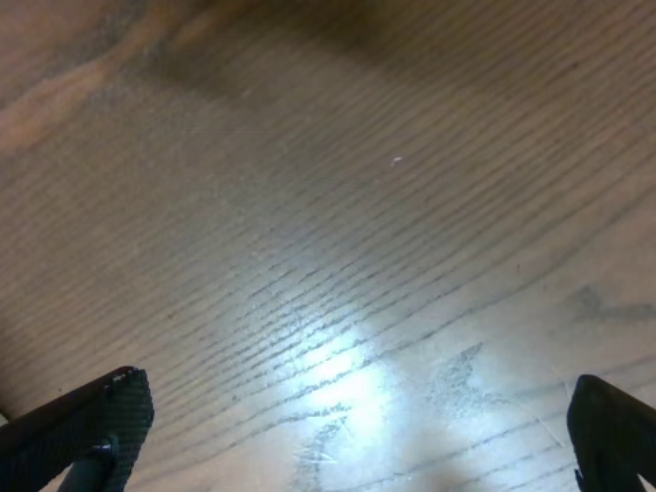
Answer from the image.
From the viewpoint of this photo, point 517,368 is 8.4 inches away.
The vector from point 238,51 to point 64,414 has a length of 5.8 inches.
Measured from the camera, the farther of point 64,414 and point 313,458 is point 313,458.
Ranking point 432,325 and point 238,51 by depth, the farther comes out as point 432,325.
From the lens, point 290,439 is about 9.0 inches away.
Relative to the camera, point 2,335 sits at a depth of 8.5 inches.
